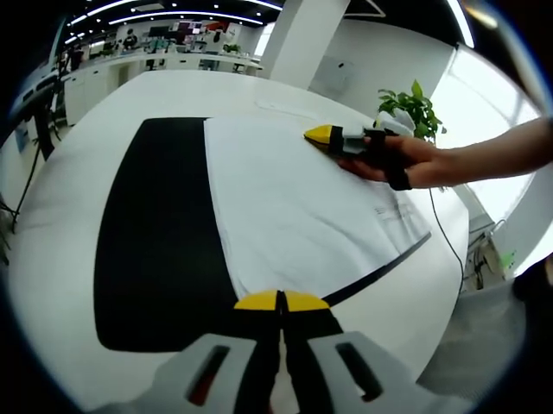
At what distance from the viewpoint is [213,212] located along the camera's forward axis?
154mm

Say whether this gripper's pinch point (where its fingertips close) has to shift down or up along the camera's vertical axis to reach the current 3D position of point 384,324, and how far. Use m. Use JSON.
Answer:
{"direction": "down", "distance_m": 0.055}

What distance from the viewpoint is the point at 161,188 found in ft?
0.494

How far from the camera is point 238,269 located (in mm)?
125

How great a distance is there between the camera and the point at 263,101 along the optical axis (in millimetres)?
454

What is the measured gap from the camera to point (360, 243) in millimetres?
178

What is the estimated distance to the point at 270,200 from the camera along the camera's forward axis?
18.3cm

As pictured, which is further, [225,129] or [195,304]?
[225,129]

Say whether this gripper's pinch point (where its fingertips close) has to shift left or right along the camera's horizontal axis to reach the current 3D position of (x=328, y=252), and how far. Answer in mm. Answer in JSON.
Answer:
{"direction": "right", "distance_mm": 42}

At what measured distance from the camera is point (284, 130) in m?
0.317

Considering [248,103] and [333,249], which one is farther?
[248,103]

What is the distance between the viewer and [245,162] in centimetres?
21.5

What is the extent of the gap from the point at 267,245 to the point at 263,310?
2.64 inches

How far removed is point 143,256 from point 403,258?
288mm

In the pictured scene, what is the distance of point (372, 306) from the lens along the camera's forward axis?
0.139 metres

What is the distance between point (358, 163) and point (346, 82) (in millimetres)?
3182

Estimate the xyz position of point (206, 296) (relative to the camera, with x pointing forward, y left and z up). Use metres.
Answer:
(0.106, 0.049, -0.060)

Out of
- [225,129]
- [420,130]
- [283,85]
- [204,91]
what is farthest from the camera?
[283,85]

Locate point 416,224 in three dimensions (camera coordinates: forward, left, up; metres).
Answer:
(0.251, -0.239, -0.031)

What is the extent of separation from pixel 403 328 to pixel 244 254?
0.183 m

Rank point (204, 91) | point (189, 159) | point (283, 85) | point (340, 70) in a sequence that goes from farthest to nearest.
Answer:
point (340, 70) > point (283, 85) > point (204, 91) > point (189, 159)

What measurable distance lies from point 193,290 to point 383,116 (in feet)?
1.142

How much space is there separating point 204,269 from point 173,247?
30 mm

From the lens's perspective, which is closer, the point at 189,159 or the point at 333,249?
the point at 333,249

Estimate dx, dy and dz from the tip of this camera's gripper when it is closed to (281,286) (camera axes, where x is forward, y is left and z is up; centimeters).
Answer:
(1.0, 0.2, 0.0)

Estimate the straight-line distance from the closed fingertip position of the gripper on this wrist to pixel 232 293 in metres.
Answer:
0.036

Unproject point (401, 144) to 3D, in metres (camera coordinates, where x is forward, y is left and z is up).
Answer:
(0.206, -0.175, 0.090)
